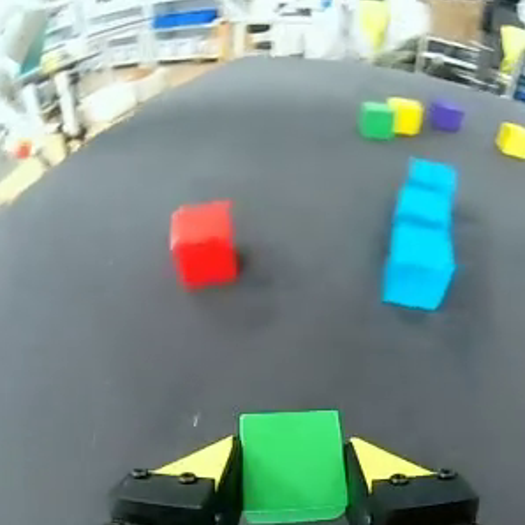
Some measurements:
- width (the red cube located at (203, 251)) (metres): 0.032
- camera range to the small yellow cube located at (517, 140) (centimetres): 33.8
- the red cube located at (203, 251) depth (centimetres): 17.8
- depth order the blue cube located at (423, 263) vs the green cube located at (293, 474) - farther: blue cube
